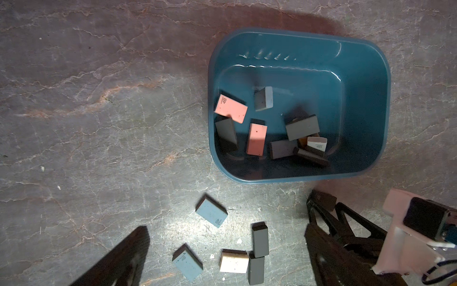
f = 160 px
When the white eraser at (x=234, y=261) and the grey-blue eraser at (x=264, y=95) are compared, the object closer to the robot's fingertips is the grey-blue eraser.
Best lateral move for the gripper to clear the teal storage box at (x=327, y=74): left.
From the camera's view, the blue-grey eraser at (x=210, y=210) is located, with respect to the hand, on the left.
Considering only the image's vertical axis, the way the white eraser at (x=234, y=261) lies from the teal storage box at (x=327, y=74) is down.
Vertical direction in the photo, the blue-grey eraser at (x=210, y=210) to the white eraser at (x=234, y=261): down.
